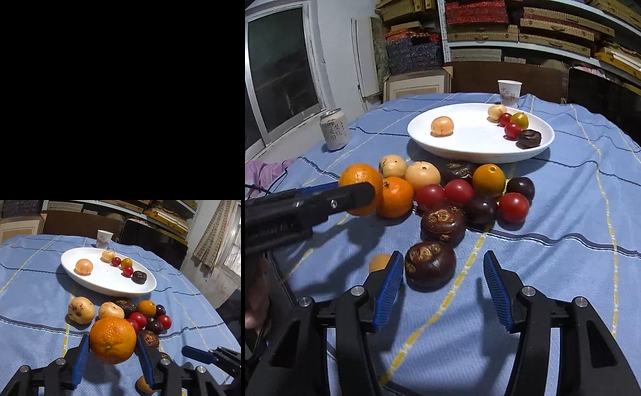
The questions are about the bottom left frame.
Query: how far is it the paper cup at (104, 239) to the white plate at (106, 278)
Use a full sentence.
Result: In the real scene, the paper cup at (104, 239) and the white plate at (106, 278) are separated by 294 mm, point to point.
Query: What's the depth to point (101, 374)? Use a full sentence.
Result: The depth of point (101, 374) is 131 mm.
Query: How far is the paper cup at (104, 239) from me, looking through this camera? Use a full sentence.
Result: The paper cup at (104, 239) appears at a camera distance of 512 mm.
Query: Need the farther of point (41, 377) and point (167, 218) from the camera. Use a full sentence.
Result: Of point (41, 377) and point (167, 218), the camera is farther from point (167, 218).
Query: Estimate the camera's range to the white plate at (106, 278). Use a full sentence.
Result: Looking through the camera, the white plate at (106, 278) is about 309 mm away.
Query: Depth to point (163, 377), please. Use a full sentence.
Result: The camera is separated from point (163, 377) by 64 mm.
